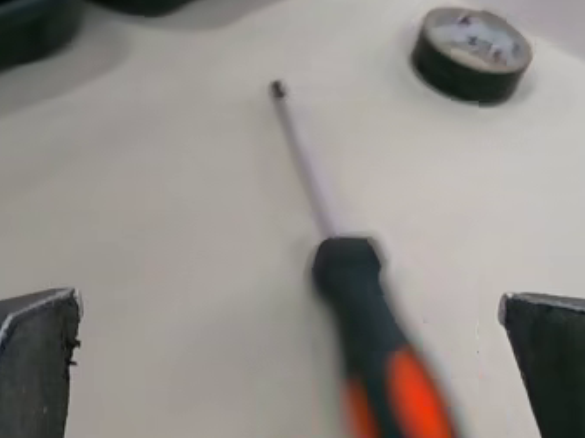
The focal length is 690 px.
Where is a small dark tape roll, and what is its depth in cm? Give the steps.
Location: (470, 56)
Opposite edges: (420, 30), (520, 79)
Size in the image = √((520 - 420)² + (79 - 30)²) = 111 px
Actual size ≈ 4.9 cm
Distance from the camera = focal length × actual size / size in the image = 690 × 4.9 / 111 = 30.5 cm
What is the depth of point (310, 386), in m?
0.185
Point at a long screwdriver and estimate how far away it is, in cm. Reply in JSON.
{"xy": [401, 418], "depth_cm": 16.3}
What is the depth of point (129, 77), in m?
0.262
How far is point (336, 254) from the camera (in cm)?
20.1
